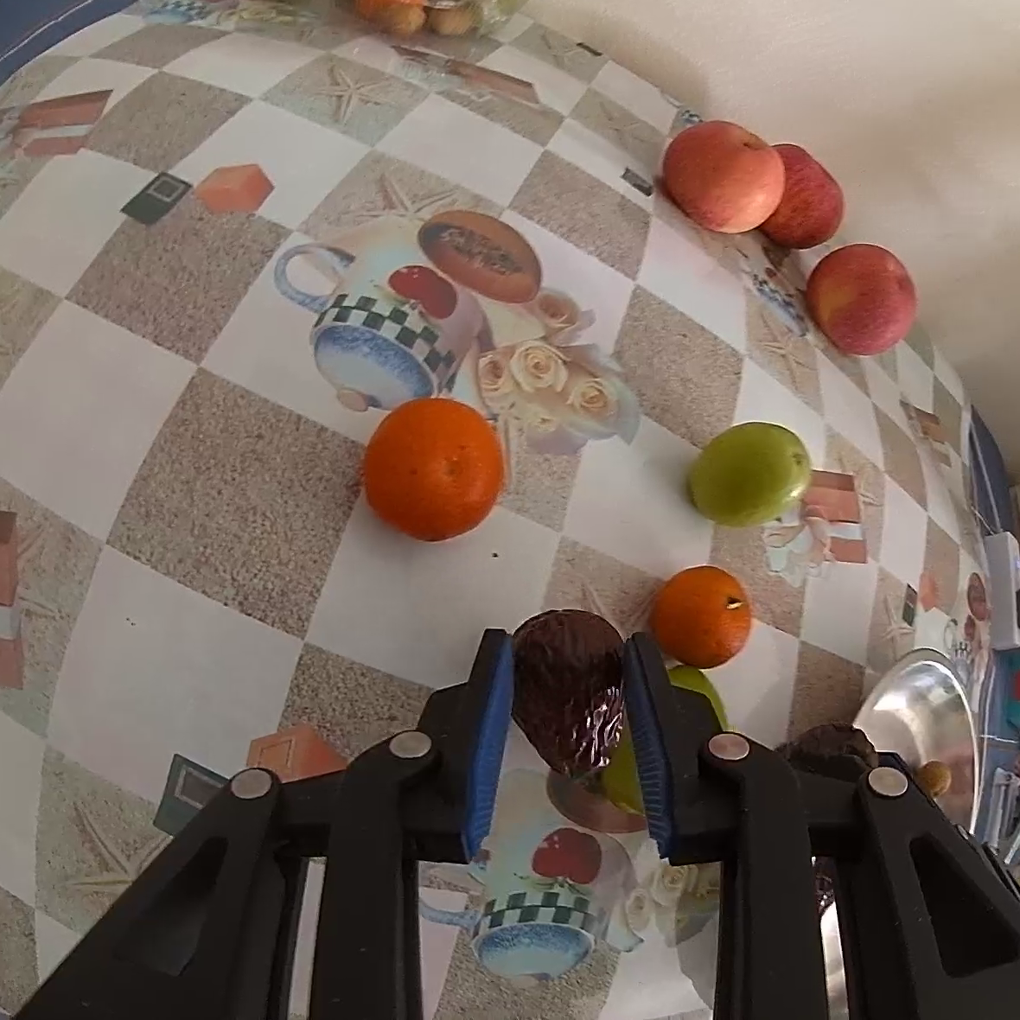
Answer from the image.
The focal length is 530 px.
### If the small orange at 435,468 is your reference, is the dark wrinkled fruit at 570,710 up or down in this image?
A) down
B) up
A

### if the fingers only open to 0.019 m, is the small orange at 435,468 too wide for them?
A) Yes
B) No
A

### Looking at the green fruit at 752,471, would the dark wrinkled fruit at 570,710 have to come closer to the camera or go farther from it to end up there?
A) farther
B) closer
A

### I need the green fruit at 752,471 at the small orange at 435,468. Do I move it left or right in the picture?
A) right
B) left
B

### Across the image, toward the dark wrinkled fruit at 570,710, which way does the green fruit at 752,471 need to go? Left or right?
A) right
B) left
B

